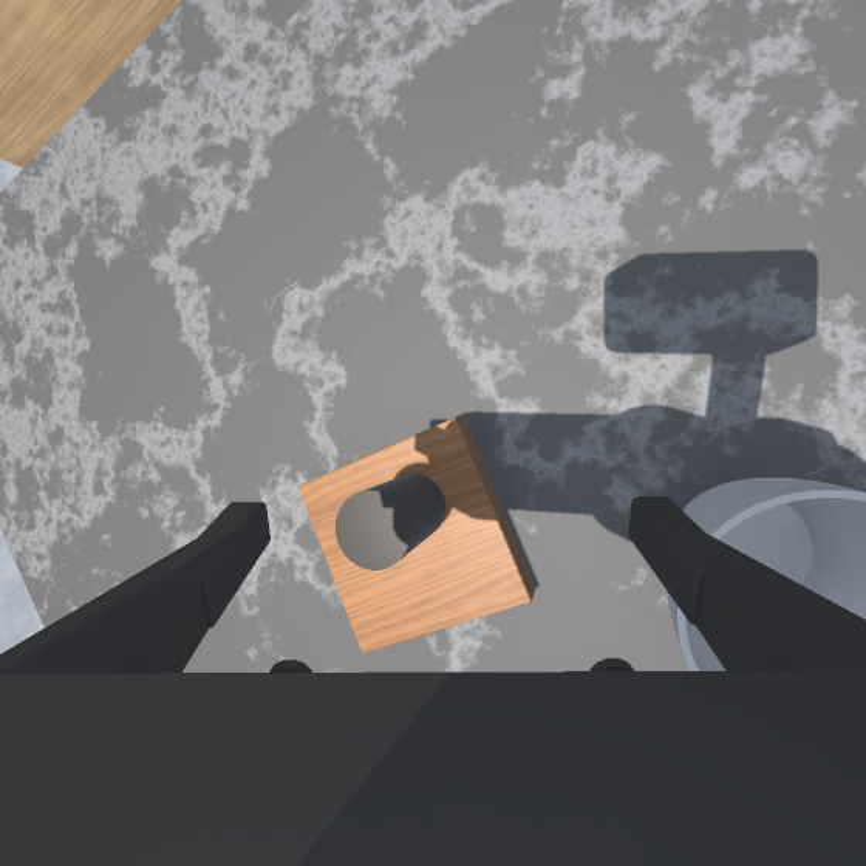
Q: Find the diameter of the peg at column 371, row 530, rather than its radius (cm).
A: 2.8 centimeters.
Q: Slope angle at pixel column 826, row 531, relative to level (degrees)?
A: 77°.
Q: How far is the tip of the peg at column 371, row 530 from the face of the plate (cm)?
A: 4.7 centimeters.
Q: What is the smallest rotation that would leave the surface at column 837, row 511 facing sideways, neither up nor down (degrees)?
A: 9°.
